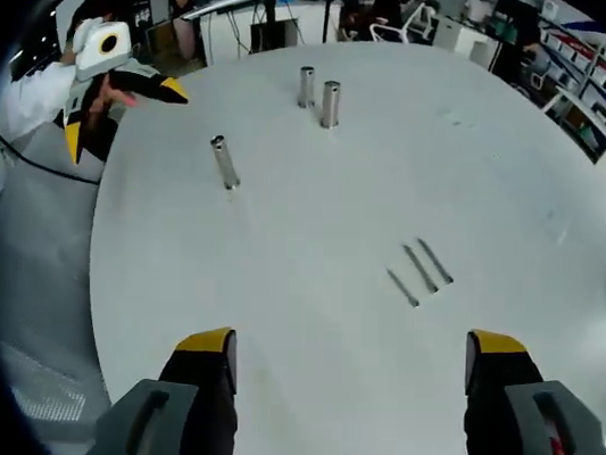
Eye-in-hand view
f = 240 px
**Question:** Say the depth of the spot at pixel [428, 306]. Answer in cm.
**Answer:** The camera is 17.7 centimeters from the spot at pixel [428, 306].

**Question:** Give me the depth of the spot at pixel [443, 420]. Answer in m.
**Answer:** 0.121 meters, roughly.

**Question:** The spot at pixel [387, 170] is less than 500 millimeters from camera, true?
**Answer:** yep

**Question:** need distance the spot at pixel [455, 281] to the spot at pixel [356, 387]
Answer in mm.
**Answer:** Around 130 millimeters.

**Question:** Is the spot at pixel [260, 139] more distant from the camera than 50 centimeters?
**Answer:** nope

